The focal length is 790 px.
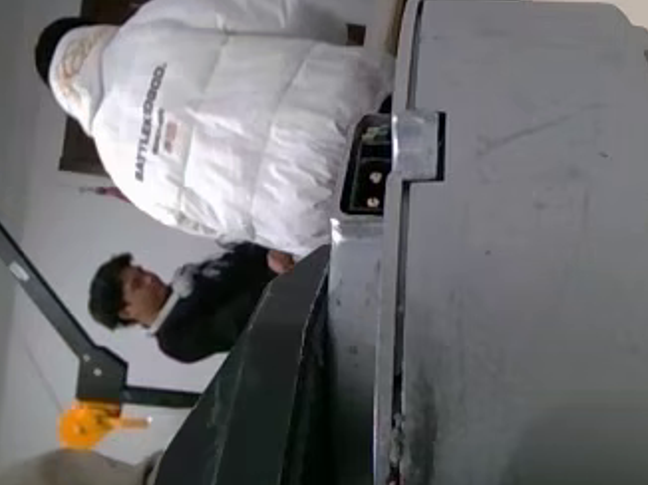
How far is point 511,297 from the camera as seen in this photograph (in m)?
0.069

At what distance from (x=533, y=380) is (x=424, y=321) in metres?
0.011

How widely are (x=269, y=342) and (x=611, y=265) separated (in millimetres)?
32

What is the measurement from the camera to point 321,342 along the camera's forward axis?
0.077 meters

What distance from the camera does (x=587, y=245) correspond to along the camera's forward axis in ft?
0.230

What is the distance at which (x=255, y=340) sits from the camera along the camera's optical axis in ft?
0.248

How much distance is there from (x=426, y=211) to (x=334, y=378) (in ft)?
0.059

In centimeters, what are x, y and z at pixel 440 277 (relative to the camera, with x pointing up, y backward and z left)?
(-0.3, -7.1, -1.0)

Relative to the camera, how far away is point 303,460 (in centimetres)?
6.7

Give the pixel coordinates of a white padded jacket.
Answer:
(227, 144)

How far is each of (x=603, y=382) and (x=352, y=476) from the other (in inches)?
0.96

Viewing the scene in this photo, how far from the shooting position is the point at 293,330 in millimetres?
76

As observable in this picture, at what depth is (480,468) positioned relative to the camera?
6.7 cm

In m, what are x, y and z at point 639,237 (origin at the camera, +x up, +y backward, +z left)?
(0.000, -0.070, -0.029)

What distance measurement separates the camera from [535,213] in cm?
7.2
